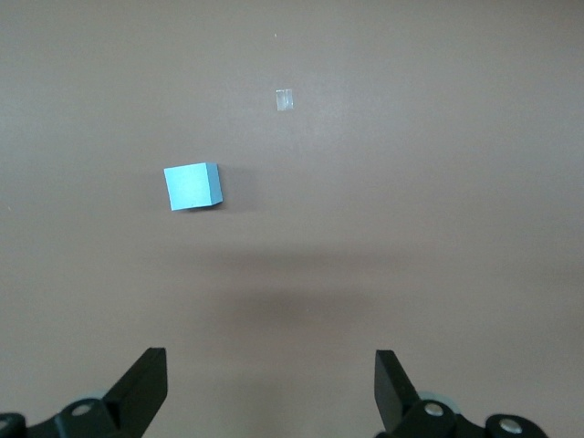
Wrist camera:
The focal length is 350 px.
[request] How far is point [61, 359] to point [226, 46]? Report lengths in cm.
[reply] About 59.0 cm
[request] Say which is nearer to the lens: point [61, 359] or point [558, 104].
[reply] Point [558, 104]
[request] How far back from the lens is point [130, 226]? Report lengths in cm.
[reply] About 56.4 cm
